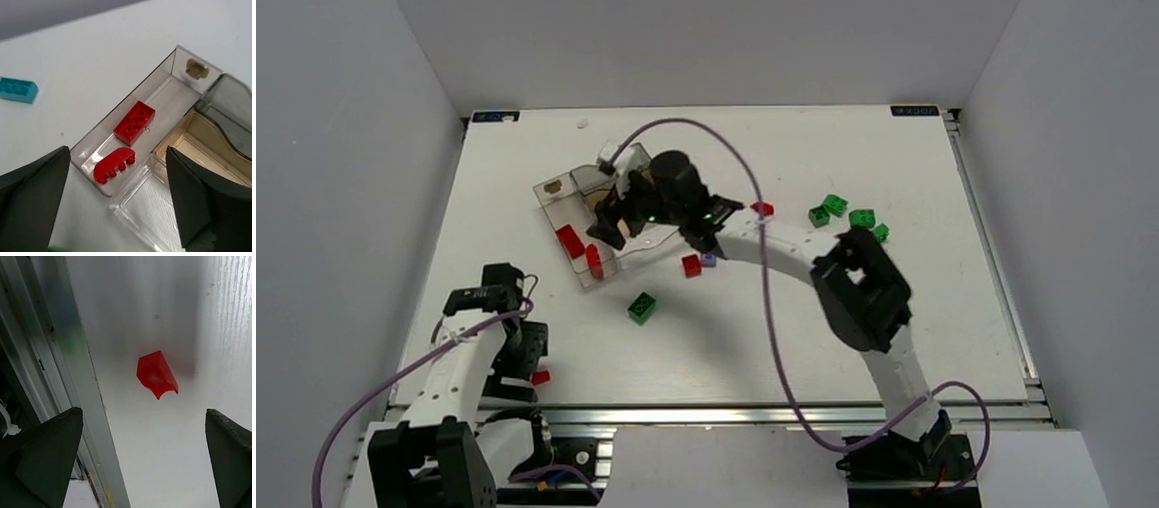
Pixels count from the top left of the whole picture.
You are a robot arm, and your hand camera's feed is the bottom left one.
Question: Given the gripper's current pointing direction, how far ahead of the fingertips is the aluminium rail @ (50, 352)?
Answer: approx. 0.044 meters

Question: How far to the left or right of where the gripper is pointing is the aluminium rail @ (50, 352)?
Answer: left 0.066 meters

